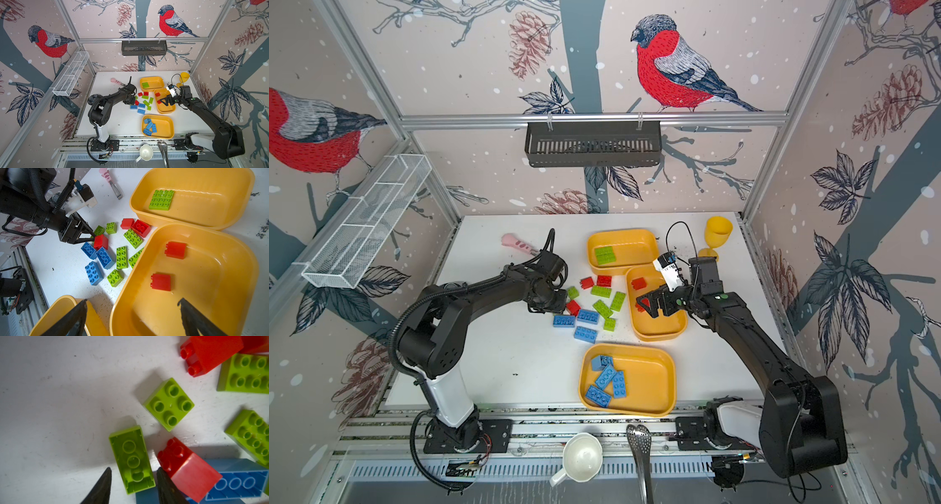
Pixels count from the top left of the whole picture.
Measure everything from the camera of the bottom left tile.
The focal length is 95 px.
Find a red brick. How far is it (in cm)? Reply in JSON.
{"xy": [189, 471], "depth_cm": 8.0}
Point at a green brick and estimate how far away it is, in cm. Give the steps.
Location: (131, 459)
Edges: (123, 429), (142, 490)
Size in the image = √((142 − 123)² + (490 − 429)²) = 64 px
Actual size ≈ 6.5 cm
Distance from the camera = focal length × actual size ÷ size in the image = 95 × 6.5 ÷ 64 = 9.6 cm
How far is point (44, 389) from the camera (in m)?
0.089
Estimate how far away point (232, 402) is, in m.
0.104
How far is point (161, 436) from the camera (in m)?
0.106
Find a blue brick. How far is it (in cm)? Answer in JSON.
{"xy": [240, 481], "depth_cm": 9.8}
